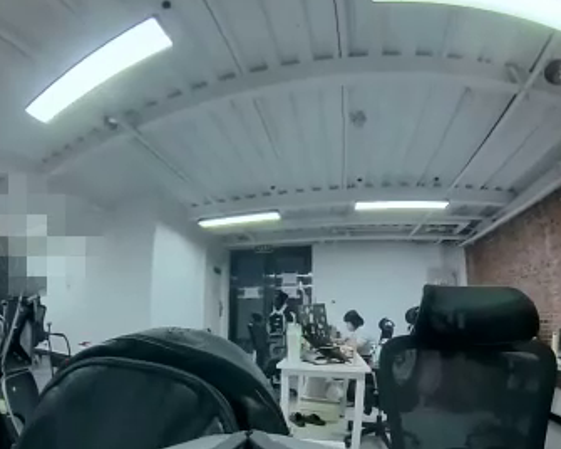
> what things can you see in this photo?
there's a black backpack-like thing, a mesh chair with a headrest, a white table with stuff on it, a person, some shoes on the floor and lights overhead.
> the depth at the bag near (x=133, y=389)?
0.18 m
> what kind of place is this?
it looks like an indoor office or workspace.
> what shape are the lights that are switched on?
they're long and rectangular, though the camera makes some look a bit curved.
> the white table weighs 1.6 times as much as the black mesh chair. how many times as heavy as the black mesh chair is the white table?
the white table is 1.6 times as heavy as the chair.
